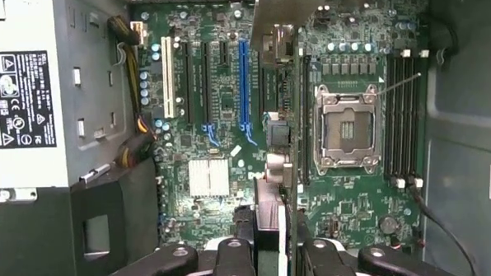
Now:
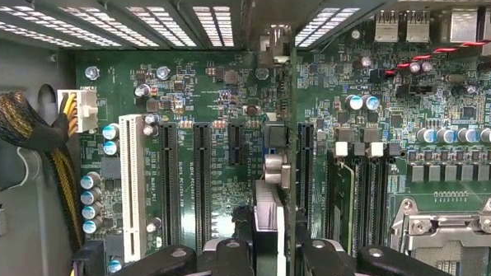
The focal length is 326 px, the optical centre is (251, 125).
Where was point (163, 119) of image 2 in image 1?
[184, 40]
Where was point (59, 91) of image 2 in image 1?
[131, 22]
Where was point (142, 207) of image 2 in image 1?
[174, 91]
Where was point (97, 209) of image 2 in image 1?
[148, 92]
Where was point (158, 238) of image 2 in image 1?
[182, 109]
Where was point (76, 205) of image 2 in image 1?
[137, 86]
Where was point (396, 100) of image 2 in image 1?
[313, 28]
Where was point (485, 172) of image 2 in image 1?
[364, 67]
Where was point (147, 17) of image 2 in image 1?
out of view
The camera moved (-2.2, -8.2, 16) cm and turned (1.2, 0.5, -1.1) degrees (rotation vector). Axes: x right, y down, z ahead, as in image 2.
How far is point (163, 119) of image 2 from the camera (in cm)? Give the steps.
In image 1: (184, 40)
Lens distortion: small
Corrected for the turn = (184, 40) rotated by (-1.2, -0.5, 1.1) degrees = (183, 46)
Shift in y = 46 - 119 = -73 px
Pixels from centre = 46 - 125 = -79 px
Depth = (focal length * move down - pixels from centre * move ahead) / shift = (326 * (-8.2) - (-79) * 16) / (-73) = (-2673.2 - (-1264)) / (-73) = -1409.2 / (-73) = 19.3 cm
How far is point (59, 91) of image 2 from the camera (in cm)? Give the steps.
In image 1: (131, 22)
Lens distortion: small
Corrected for the turn = (131, 22) rotated by (-1.2, -0.5, 1.1) degrees = (130, 27)
Shift in x = 130 - 59 = 71 px
Pixels from centre = 130 - 251 = -121 px
Depth = (focal length * move right - pixels from centre * move ahead) / shift = (326 * (-2.2) - (-121) * 16) / 71 = (-717.2 - (-1936)) / 71 = 1218.8 / 71 = 17.2 cm
